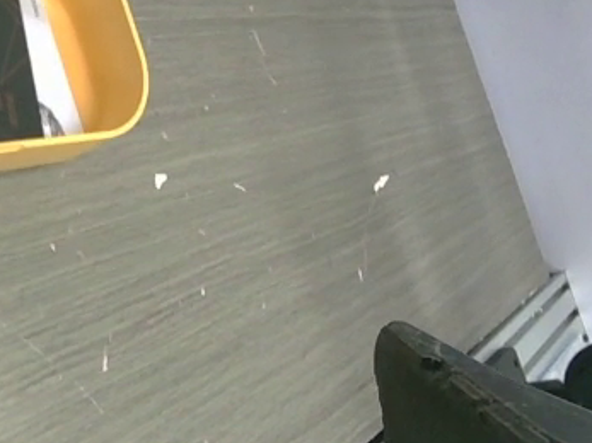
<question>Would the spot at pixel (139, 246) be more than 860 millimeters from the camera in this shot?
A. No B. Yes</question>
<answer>A</answer>
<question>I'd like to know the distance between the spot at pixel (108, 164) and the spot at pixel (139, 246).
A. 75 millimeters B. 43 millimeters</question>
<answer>B</answer>
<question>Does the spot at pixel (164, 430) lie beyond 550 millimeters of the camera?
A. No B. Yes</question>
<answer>A</answer>
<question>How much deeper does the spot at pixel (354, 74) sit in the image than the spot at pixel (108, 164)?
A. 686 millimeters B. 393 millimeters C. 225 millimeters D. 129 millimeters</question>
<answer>C</answer>
